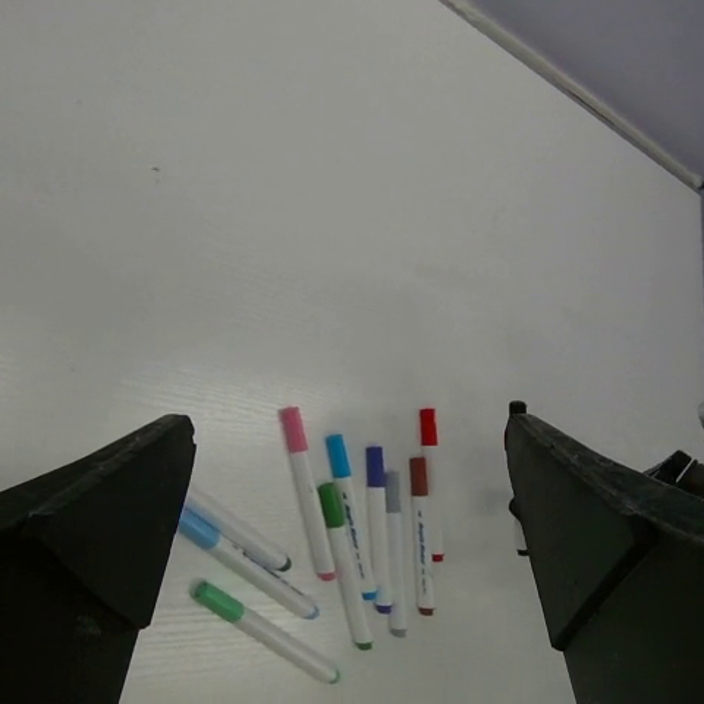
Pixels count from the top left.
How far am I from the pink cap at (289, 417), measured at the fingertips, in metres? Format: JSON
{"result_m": 0.247}
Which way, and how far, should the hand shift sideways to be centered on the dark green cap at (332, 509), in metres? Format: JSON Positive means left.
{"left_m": 0.021}
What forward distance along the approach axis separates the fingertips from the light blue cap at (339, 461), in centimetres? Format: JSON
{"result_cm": 12.0}
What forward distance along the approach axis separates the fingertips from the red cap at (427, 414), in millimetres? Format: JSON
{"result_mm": 179}
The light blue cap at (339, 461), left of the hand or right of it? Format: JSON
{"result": "left"}
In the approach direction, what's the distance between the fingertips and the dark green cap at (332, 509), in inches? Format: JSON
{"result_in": 3.5}
